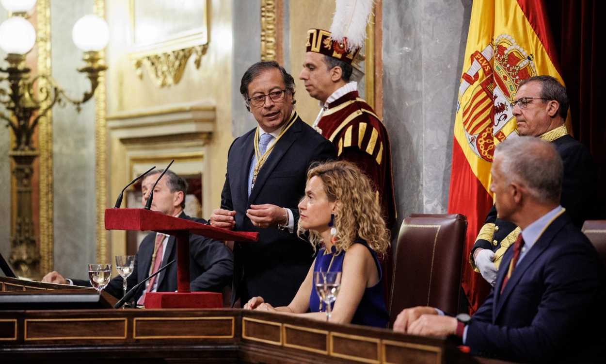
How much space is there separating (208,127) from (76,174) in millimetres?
3166

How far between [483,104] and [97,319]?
3.45 meters

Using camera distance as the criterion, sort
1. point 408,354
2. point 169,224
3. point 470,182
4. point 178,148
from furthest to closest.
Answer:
point 178,148 → point 470,182 → point 169,224 → point 408,354

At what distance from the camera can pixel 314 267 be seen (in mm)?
6098

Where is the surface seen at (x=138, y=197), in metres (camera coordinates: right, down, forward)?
(-1.36, 0.13, 14.53)

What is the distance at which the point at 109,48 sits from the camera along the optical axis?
49.9ft

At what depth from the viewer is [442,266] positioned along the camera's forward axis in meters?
6.36

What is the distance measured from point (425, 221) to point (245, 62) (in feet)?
16.0

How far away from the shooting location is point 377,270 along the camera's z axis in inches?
228

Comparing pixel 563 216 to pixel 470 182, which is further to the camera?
pixel 470 182

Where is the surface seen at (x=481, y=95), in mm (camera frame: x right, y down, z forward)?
(826, -400, 8156)

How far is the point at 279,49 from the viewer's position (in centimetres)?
1095

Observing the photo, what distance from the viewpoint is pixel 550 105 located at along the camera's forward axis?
681 centimetres

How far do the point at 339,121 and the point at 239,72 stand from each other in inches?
116

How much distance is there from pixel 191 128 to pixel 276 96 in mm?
6381

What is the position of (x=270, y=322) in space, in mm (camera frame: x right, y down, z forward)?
(-89, 379, 4785)

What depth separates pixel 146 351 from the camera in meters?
5.08

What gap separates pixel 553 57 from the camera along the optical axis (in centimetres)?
758

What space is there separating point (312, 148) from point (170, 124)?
22.6ft

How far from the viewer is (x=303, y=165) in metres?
6.72

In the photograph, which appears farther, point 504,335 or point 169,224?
point 169,224

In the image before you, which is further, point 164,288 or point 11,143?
point 11,143

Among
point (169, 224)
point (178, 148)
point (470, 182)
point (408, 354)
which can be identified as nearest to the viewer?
point (408, 354)
